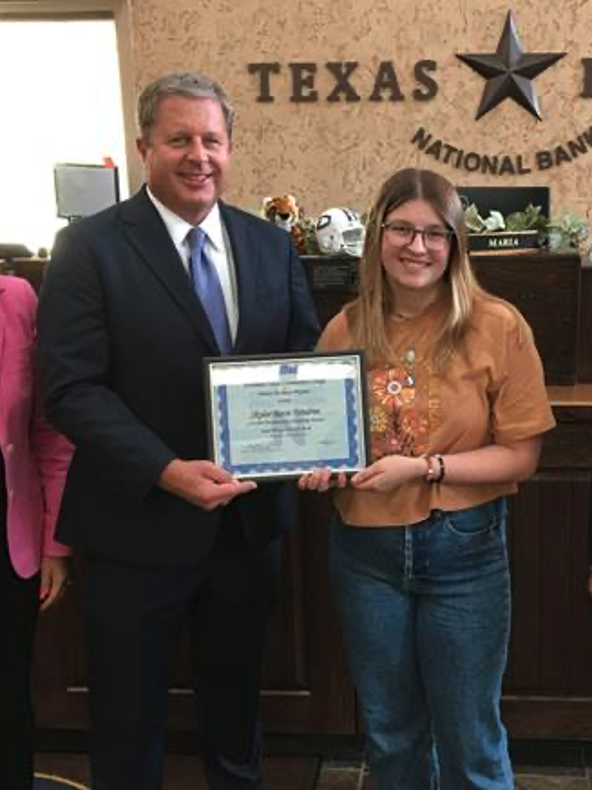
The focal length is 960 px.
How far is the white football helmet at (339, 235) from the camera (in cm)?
215.0
